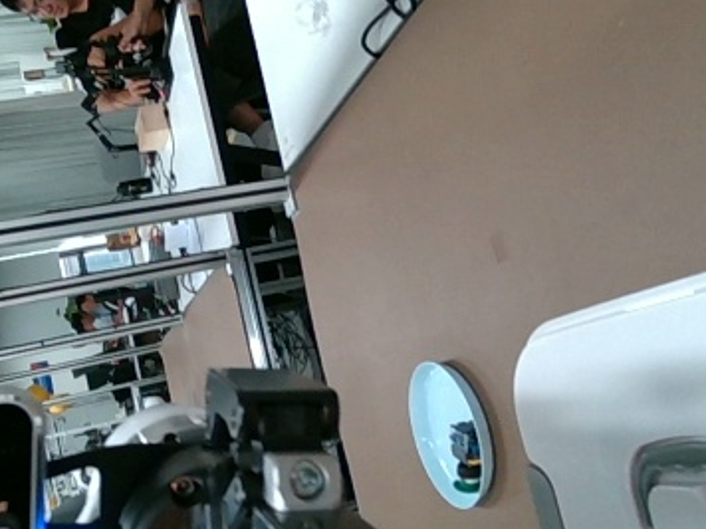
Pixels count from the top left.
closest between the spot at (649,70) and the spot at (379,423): the spot at (649,70)
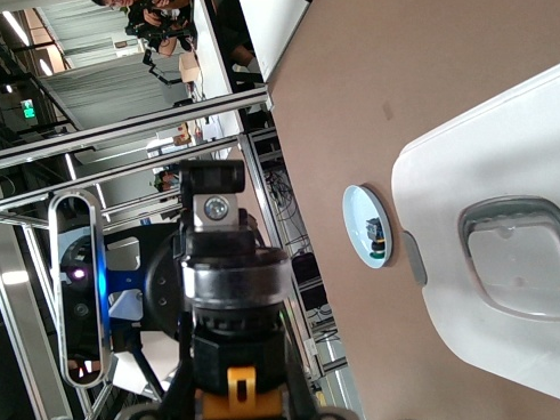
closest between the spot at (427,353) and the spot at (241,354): the spot at (241,354)
